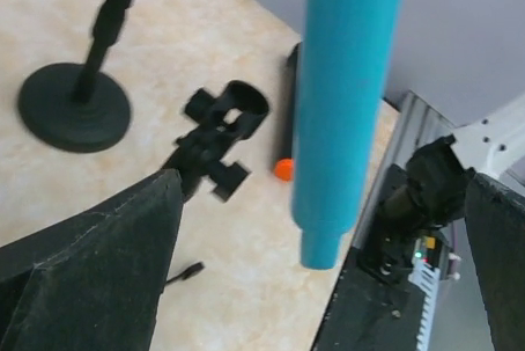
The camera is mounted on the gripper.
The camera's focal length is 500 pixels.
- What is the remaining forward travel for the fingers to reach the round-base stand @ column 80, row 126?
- 23 centimeters in the pointing direction.
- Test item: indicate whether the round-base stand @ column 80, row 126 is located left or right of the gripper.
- Easy: left.
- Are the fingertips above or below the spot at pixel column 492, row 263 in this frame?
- In the frame, the fingertips are above the spot at pixel column 492, row 263.
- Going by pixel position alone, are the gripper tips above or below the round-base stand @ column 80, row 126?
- The gripper tips appear below the round-base stand @ column 80, row 126 in the picture.
